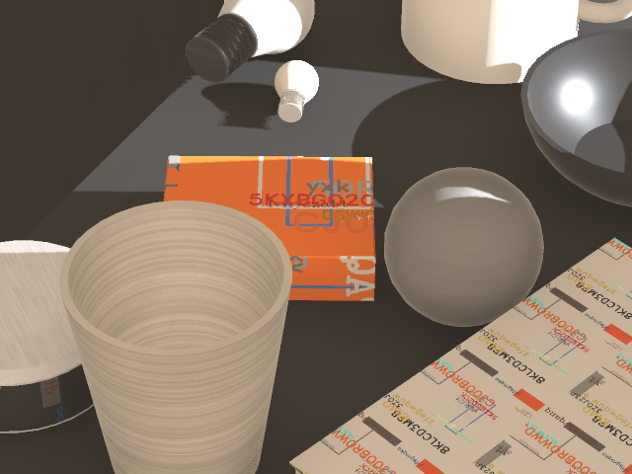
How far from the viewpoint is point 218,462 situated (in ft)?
2.216

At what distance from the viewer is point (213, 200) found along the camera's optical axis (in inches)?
31.27

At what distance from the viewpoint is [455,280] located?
28.76 inches

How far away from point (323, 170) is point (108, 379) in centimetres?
20.0

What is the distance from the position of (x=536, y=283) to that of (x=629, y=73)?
0.471 ft

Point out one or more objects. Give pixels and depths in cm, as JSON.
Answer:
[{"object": "bulb", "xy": [294, 88], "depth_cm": 87.4}, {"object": "cup", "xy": [179, 303], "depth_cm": 70.7}]

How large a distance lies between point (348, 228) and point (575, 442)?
153 millimetres

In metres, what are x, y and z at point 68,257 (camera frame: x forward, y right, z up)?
(0.660, -0.090, -0.007)

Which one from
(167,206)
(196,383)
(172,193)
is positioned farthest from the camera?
(172,193)

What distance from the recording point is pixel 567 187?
84.5cm

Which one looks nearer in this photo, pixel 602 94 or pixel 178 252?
pixel 178 252

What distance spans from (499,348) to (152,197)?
0.650 ft

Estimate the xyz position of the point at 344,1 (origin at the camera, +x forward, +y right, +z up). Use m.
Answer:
(0.962, 0.015, 0.125)

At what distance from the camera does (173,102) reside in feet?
2.929

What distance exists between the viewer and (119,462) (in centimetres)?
68.7

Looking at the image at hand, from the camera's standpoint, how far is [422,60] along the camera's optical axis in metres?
0.919

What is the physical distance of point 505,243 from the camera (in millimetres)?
730
